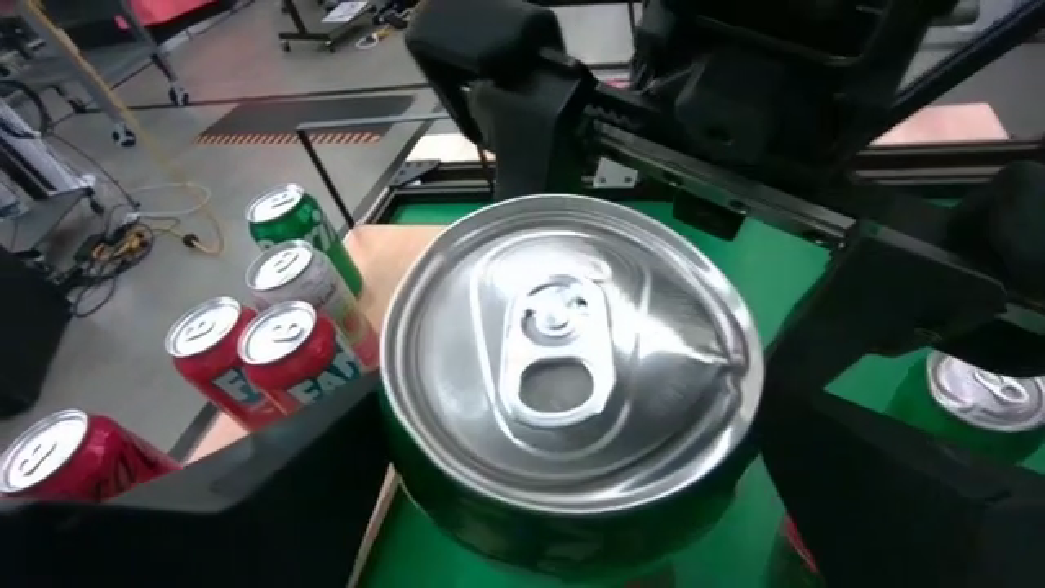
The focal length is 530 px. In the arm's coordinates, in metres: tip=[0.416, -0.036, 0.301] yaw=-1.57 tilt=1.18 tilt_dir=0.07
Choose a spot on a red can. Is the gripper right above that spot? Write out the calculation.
Red can: pixel (204, 332)
Going straight down, the gripper lands at: (576, 391)
Gap right in the image: about -0.264 m
Gap up in the image: about 0.186 m
Image right, in the arm's axes = (cos(yaw), sin(yaw)) = (cos(-1.57), sin(-1.57)) = (0.001, -1.000)
Image up, in the arm's axes = (-sin(yaw), cos(yaw)) = (1.000, 0.001)
Move = gap right * image right + gap up * image up = -0.264 * (0.001, -1.000) + 0.186 * (1.000, 0.001) = (0.186, 0.264) m
Goal = tip + move = (0.416, -0.036) + (0.186, 0.264) = (0.602, 0.228) m
Length of the move = sqrt(0.186^2 + 0.264^2) = 0.323 m
Lined up (within 0.02 m)? 0.323 >= 0.02, so no
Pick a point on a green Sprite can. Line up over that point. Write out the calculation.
Green Sprite can: pixel (284, 213)
Going straight down, the gripper lands at: (576, 391)
Gap right in the image: about -0.247 m
Gap up in the image: about 0.319 m
Image right, in the arm's axes = (cos(yaw), sin(yaw)) = (cos(-1.57), sin(-1.57)) = (0.001, -1.000)
Image up, in the arm's axes = (-sin(yaw), cos(yaw)) = (1.000, 0.001)
Move = gap right * image right + gap up * image up = -0.247 * (0.001, -1.000) + 0.319 * (1.000, 0.001) = (0.319, 0.247) m
Goal = tip + move = (0.416, -0.036) + (0.319, 0.247) = (0.735, 0.211) m
Length of the move = sqrt(0.319^2 + 0.247^2) = 0.403 m
Lined up to begin with (within 0.02 m)? 0.403 >= 0.02, so no
